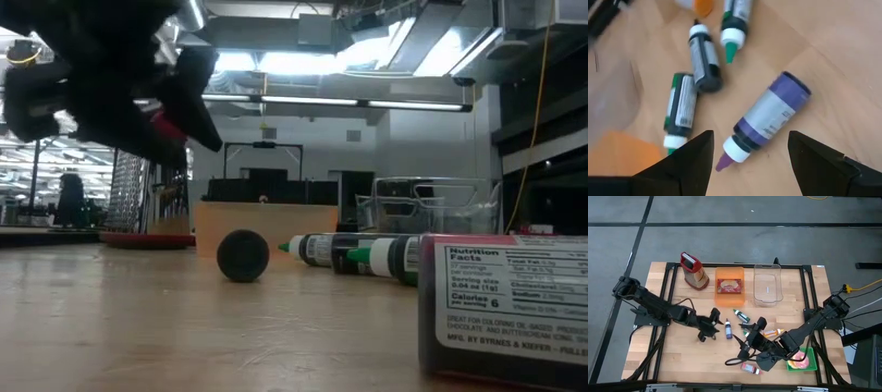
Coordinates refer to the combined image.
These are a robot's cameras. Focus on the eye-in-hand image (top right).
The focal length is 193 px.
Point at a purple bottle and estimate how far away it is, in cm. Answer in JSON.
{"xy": [764, 122], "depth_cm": 17.2}
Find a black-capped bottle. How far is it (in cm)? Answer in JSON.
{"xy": [703, 63], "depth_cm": 23.6}
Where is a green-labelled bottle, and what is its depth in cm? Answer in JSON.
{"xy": [679, 110], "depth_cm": 23.6}
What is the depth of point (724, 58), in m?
0.26
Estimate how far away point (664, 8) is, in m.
0.38
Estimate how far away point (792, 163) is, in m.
0.10
